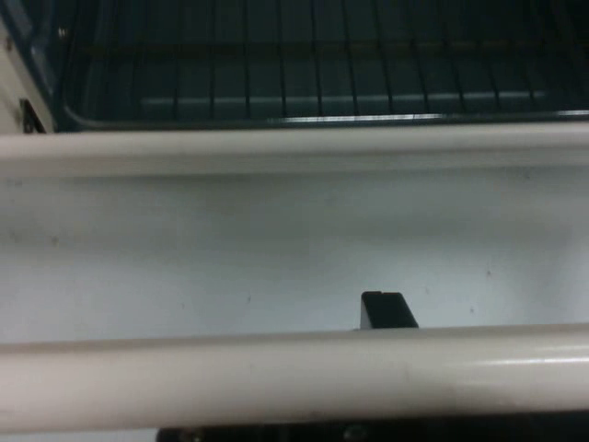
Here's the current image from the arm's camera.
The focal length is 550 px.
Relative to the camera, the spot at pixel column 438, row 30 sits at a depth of 439 mm.
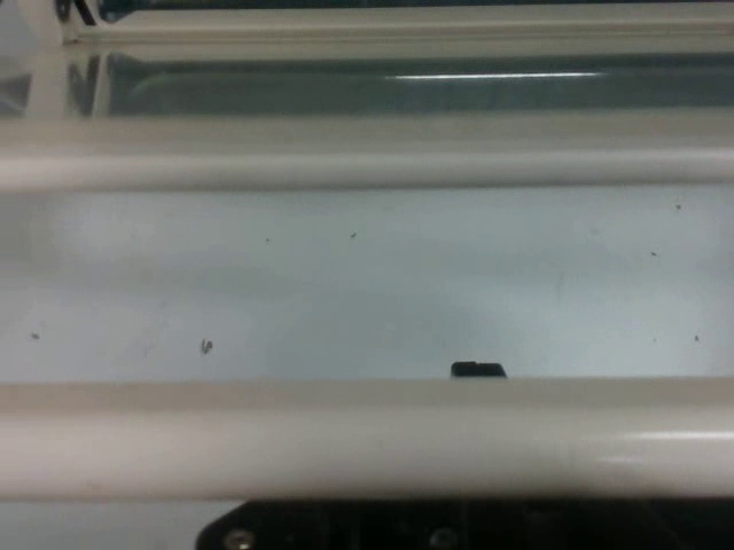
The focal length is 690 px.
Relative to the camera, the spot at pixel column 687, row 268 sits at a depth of 332 mm.
